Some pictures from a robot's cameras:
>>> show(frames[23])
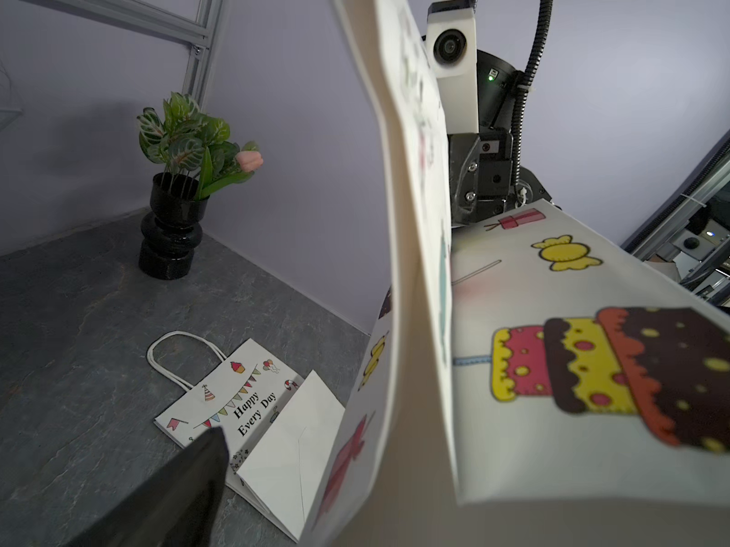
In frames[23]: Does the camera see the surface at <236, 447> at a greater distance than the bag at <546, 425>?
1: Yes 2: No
1
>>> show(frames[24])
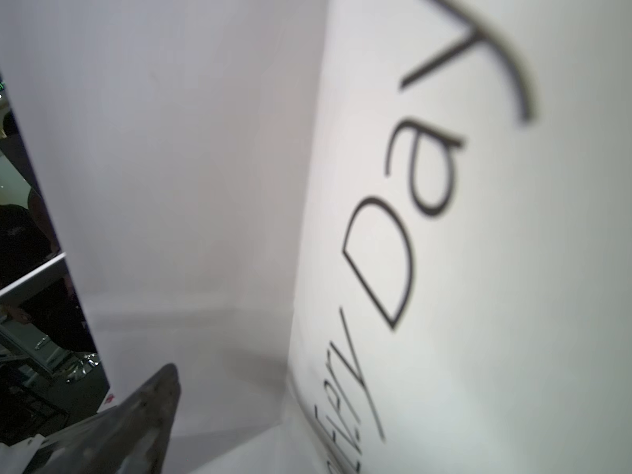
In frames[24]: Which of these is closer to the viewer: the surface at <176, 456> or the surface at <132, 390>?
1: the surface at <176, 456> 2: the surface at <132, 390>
2
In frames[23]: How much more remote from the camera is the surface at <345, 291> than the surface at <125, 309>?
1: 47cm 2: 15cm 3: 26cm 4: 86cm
3
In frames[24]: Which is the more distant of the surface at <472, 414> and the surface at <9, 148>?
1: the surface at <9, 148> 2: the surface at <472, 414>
1
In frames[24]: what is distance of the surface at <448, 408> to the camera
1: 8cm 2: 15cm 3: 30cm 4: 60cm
1
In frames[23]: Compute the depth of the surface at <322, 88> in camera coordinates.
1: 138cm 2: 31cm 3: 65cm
3
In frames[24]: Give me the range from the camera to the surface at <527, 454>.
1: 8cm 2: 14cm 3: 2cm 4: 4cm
1
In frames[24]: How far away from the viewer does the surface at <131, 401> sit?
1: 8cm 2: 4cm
1
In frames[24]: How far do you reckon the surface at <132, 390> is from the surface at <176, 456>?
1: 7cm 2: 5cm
2
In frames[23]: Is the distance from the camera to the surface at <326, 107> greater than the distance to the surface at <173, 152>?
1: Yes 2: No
1
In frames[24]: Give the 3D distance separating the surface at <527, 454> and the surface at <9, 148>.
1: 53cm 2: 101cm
2
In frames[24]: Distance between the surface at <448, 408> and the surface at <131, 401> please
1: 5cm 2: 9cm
2
